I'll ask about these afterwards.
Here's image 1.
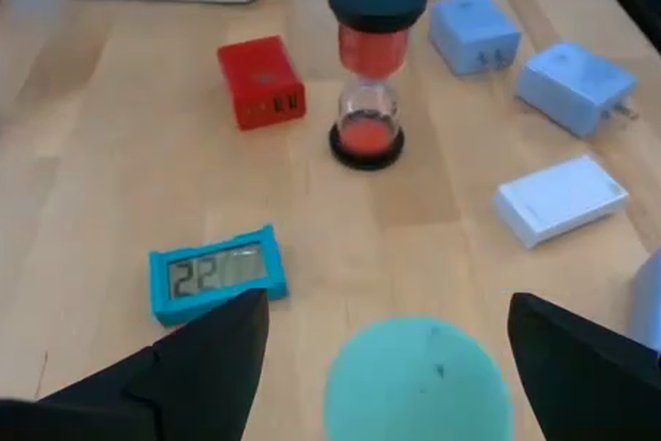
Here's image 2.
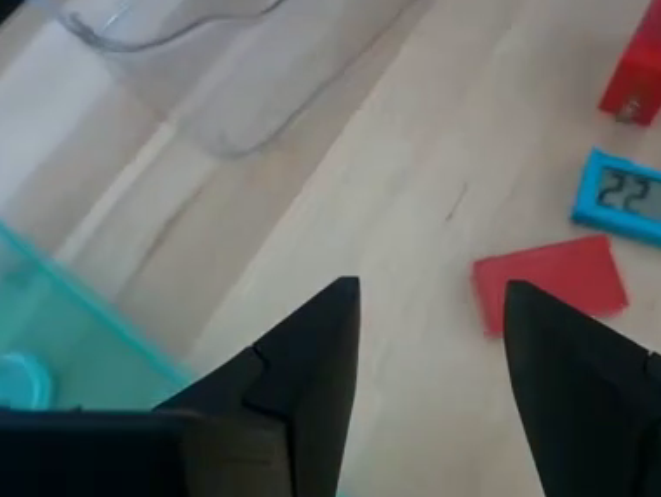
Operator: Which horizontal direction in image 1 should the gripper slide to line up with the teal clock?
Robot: left
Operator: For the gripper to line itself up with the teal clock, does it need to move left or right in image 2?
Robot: right
